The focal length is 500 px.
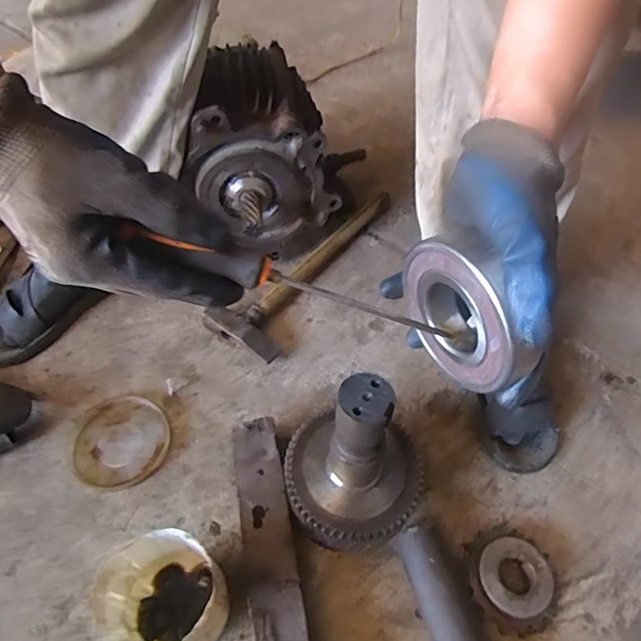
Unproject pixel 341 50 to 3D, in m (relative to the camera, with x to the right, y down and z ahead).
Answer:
(0.052, -0.661, 1.223)

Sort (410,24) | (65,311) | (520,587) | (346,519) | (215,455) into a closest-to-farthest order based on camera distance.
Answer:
(346,519) → (520,587) → (215,455) → (65,311) → (410,24)

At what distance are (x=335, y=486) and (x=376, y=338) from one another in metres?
0.278

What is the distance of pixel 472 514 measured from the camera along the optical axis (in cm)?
57.2

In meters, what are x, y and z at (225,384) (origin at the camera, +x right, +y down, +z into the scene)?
(-0.128, 0.085, 0.671)

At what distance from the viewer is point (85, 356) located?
2.262ft

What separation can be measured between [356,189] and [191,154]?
379 millimetres

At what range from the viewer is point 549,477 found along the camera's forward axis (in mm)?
595

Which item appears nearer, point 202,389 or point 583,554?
point 583,554

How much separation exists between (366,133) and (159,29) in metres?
0.581

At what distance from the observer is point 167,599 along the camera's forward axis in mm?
497

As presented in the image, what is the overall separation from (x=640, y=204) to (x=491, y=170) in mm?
777

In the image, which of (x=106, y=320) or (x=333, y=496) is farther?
(x=106, y=320)

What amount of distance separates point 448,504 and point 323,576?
0.162 m

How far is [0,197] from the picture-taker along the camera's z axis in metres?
0.245

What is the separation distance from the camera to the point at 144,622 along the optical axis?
483mm

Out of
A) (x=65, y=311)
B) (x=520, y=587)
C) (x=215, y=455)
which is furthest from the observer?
(x=65, y=311)

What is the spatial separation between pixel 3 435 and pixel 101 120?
378 mm

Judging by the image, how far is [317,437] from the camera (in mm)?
505

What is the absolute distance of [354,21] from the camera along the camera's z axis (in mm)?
1345

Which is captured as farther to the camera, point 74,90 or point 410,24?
point 410,24

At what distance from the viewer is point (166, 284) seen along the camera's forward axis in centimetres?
27.6

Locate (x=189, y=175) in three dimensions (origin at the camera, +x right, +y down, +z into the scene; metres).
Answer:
(-0.166, -0.183, 0.631)
